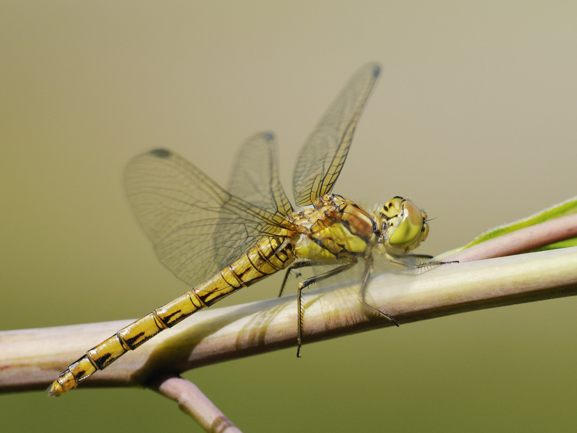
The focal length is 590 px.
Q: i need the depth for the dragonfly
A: approximately 5.5 cm
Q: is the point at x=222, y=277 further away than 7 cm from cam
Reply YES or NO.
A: NO
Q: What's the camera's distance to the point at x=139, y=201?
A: approximately 5.6 cm
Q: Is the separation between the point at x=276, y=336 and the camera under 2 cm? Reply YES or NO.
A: NO
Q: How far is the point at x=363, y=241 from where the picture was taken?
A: approximately 5.4 cm
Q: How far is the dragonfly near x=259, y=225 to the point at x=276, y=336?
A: approximately 1.6 cm
